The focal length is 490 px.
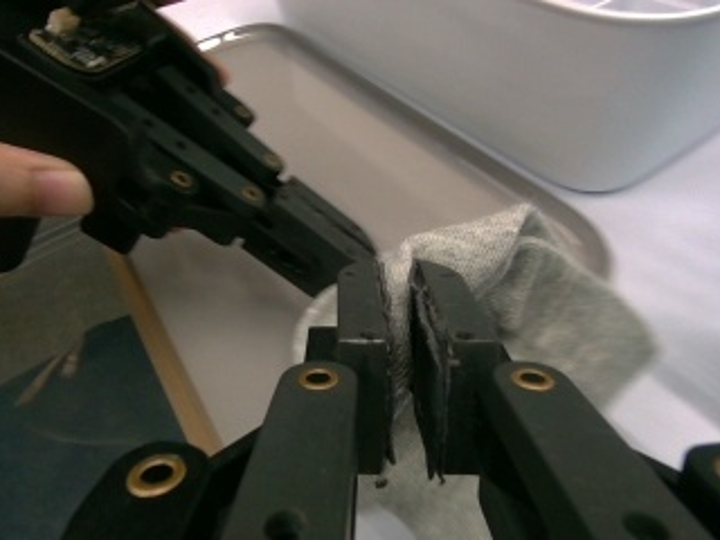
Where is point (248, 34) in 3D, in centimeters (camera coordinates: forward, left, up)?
(35.6, 8.2, 17.3)

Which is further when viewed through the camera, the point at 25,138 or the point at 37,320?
the point at 37,320

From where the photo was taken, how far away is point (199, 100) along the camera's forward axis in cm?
15.6

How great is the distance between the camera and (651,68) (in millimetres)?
167

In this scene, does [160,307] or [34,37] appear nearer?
[34,37]

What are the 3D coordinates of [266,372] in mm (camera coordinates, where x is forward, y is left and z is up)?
(170, 33, -36)

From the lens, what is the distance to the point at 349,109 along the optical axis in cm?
28.0

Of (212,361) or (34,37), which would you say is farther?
(212,361)

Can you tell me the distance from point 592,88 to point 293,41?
23.1cm

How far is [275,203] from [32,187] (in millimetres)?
64

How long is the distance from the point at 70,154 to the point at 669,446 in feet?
0.608

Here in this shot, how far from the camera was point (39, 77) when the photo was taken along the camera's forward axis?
11.4cm

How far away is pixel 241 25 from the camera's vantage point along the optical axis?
363 mm

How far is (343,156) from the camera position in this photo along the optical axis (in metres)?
0.250

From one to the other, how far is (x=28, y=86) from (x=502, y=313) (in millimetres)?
123

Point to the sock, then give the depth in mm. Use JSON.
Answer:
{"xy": [538, 293], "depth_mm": 105}

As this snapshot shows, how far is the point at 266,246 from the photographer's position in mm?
157

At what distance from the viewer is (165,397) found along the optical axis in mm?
167
